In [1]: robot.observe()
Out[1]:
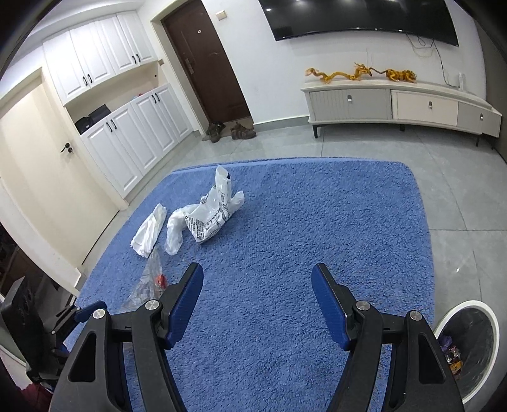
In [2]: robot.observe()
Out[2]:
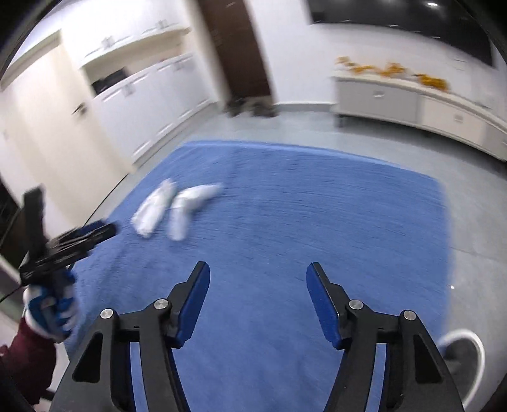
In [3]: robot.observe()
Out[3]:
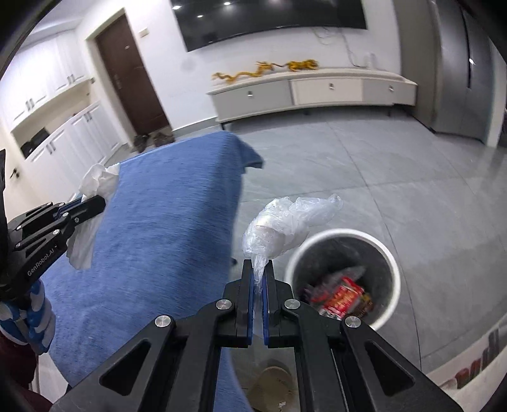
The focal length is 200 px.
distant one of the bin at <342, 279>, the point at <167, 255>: the bin at <342, 279>
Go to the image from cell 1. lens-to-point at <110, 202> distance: 165.9 cm
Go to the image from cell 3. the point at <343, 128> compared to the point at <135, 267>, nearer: the point at <135, 267>
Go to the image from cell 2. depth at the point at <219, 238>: 24.8 cm
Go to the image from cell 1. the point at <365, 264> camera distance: 17.1 cm
